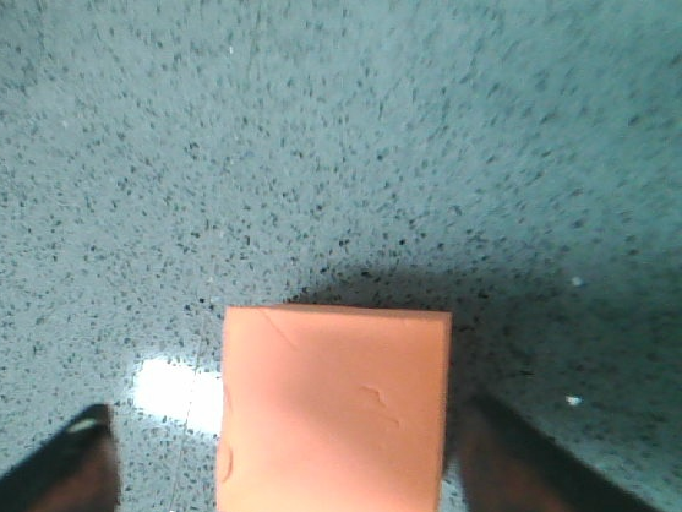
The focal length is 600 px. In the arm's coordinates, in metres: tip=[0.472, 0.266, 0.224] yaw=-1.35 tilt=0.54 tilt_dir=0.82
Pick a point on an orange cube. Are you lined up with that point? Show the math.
Orange cube: pixel (334, 415)
Where the gripper would land: (355, 412)
Error right in the picture: about -0.007 m
Error up in the picture: about -0.002 m
Picture right, in the arm's axes = (cos(yaw), sin(yaw)) = (cos(-1.35), sin(-1.35)) = (0.219, -0.976)
Picture up, in the arm's axes = (-sin(yaw), cos(yaw)) = (0.976, 0.219)
Move = error right * picture right + error up * picture up = -0.007 * (0.219, -0.976) + (-0.002) * (0.976, 0.219) = (-0.003, 0.006) m
Target = tip + move = (0.472, 0.266) + (-0.003, 0.006) = (0.469, 0.272) m
Length of the move = sqrt((-0.003)^2 + 0.006^2) = 0.007 m
Lined up (within 0.02 m)? 0.007 < 0.02, so yes
